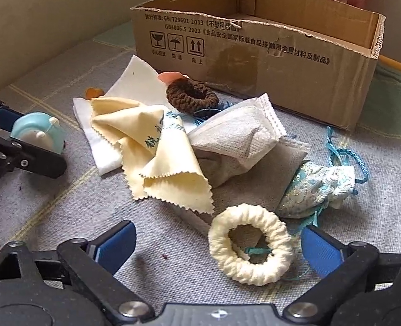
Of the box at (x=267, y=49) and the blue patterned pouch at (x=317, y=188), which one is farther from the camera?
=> the box
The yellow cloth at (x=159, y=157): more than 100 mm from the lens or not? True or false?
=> true
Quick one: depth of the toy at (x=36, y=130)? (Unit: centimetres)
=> approx. 18.2 cm
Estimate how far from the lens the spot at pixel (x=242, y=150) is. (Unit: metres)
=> approx. 0.151 m
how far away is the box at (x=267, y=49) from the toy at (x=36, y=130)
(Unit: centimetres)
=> approx. 19.5 cm
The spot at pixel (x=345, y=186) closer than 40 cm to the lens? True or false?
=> true
